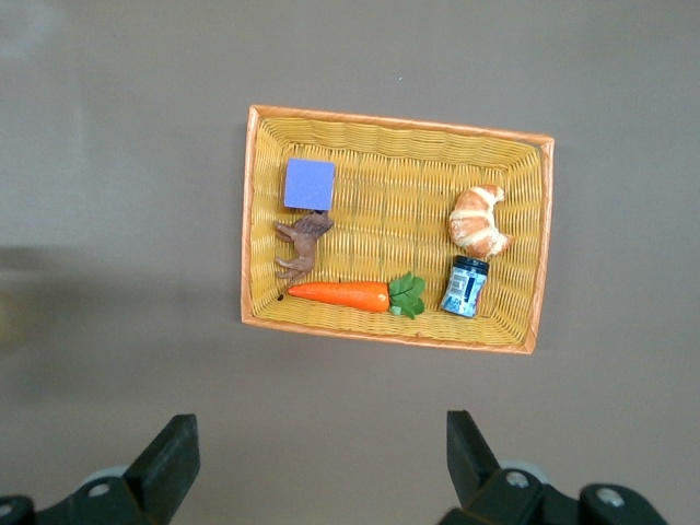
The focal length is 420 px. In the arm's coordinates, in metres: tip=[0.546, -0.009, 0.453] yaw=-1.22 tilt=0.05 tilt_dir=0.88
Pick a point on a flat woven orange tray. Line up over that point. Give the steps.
Flat woven orange tray: pixel (255, 219)
Where the gripper would land: (350, 285)
Error right in the picture: about -0.122 m
Error up in the picture: about 0.092 m
Picture right, in the arm's axes = (cos(yaw), sin(yaw)) = (cos(-1.22), sin(-1.22)) = (0.344, -0.939)
Picture up, in the arm's axes = (-sin(yaw), cos(yaw)) = (0.939, 0.344)
Move = error right * picture right + error up * picture up = -0.122 * (0.344, -0.939) + 0.092 * (0.939, 0.344) = (0.044, 0.146) m
Target = tip + move = (0.546, -0.009) + (0.044, 0.146) = (0.590, 0.137) m
Distance to move = sqrt(0.044^2 + 0.146^2) = 0.152 m
Lined up already (within 0.02 m)? 0.152 >= 0.02, so no
